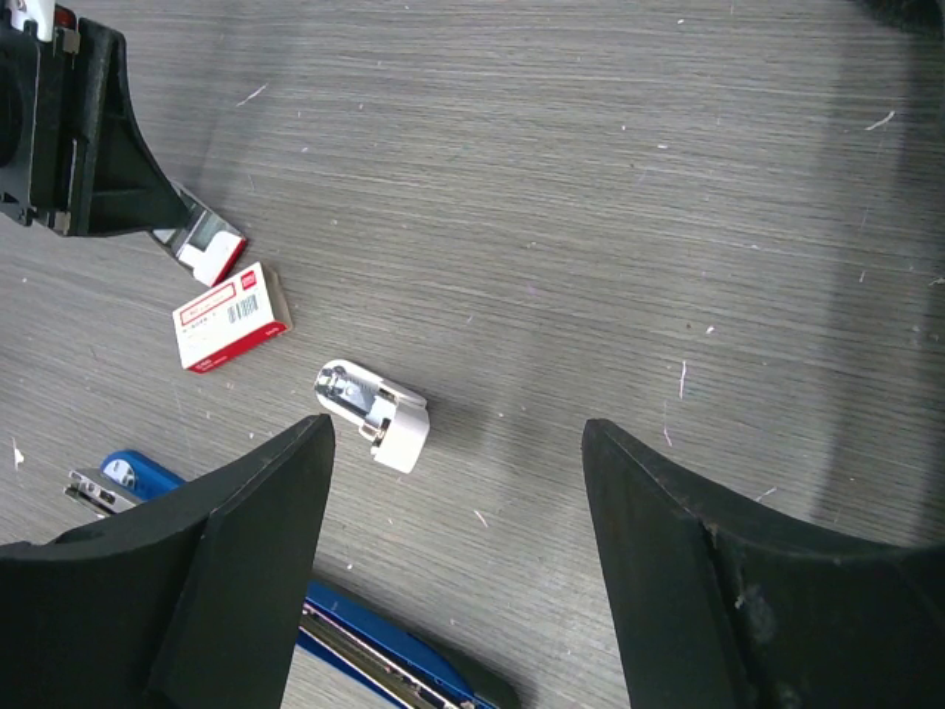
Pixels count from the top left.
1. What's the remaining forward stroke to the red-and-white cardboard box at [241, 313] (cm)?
Approximately 14.6cm
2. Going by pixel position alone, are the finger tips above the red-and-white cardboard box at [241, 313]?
No
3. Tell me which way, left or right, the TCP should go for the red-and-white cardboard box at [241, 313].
Left
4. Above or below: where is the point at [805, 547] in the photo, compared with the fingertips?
Below
